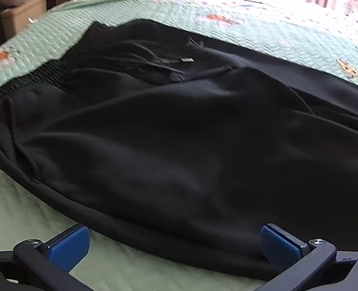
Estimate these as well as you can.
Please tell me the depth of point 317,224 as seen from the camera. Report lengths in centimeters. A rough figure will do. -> Around 24 cm.
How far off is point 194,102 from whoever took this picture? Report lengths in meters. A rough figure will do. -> I'd say 0.33 m.
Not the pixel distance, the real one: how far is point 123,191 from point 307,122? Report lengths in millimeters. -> 239 mm
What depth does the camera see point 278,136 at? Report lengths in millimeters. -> The depth is 303 mm.
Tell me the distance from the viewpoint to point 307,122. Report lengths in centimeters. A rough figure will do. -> Estimated at 32 cm.
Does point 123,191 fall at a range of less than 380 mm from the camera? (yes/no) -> yes
